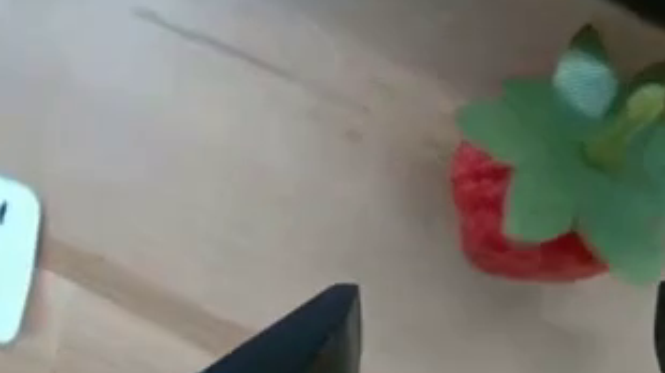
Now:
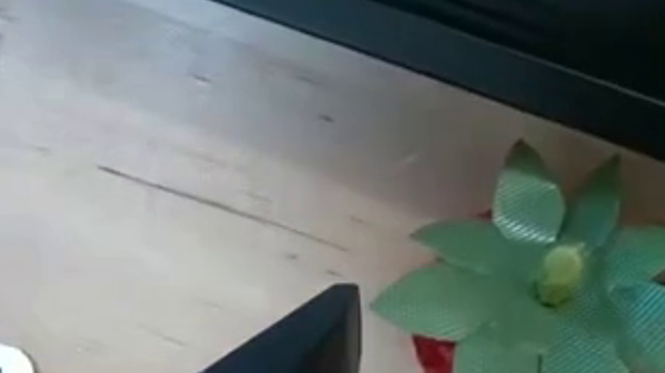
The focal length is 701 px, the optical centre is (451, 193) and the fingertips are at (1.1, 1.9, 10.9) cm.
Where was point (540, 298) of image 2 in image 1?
[587, 156]
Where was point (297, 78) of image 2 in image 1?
out of view
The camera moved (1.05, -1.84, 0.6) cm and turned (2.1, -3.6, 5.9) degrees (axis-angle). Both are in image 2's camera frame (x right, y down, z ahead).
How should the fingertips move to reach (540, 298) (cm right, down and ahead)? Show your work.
Same point in image 1: (587, 156)
Lens distortion: small
With the camera's turn undone = (587, 156) rotated by (-2.1, 3.6, -5.9) degrees = (630, 165)
Disparity in y = 165 − 298 = -133 px
Pixels from centre = 165 − 193 = -28 px
Depth = (focal length × move down − pixels from centre × move ahead) / disparity = (701 × (-1.84) − (-28) × 0.6) / (-133) = (-1289.84 − (-16.8)) / (-133) = -1273.04 / (-133) = 9.6 cm
Right of the camera = (x − centre x) × depth / focal length = (540 − 451) × 9.6 / 701 = 1.2 cm
Down from the camera = (y − centre y) × depth / focal length = (298 − 193) × 9.6 / 701 = 1.4 cm
From the fingertips = (right, down, depth) − fingertips = (1.2, 1.4, 9.6) − (1.1, 1.9, 10.9) = (0.1, -0.5, -1.3) cm
Between the fingers? yes
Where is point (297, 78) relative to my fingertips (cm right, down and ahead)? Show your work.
Same point in image 1: out of view, so can't triangulate
Estimated depth ≈ 11.4 cm
Right of the camera = (x − centre x) × depth / focal length = (297 − 451) × 11.4 / 701 = -2.5 cm
Down from the camera = (y − centre y) × depth / focal length = (78 − 193) × 11.4 / 701 = -1.9 cm
From the fingertips = (right, down, depth) − fingertips = (-2.5, -1.9, 11.4) − (1.1, 1.9, 10.9) = (-3.6, -3.8, 0.5) cm
Between the fingers? no
